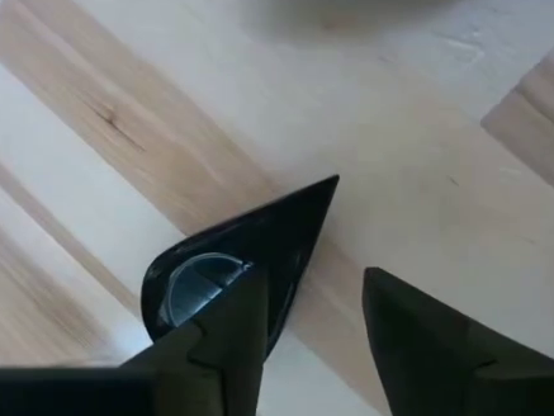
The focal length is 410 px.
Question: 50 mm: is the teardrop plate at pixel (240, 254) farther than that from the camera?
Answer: Yes.

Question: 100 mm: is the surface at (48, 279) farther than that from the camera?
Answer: Yes.

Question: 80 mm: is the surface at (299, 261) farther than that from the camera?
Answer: Yes.

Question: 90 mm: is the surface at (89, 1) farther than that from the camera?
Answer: Yes.

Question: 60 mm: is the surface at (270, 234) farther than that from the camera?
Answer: Yes.

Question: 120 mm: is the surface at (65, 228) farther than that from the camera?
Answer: Yes.

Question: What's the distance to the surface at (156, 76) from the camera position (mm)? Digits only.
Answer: 142

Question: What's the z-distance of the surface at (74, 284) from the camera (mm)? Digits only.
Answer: 177

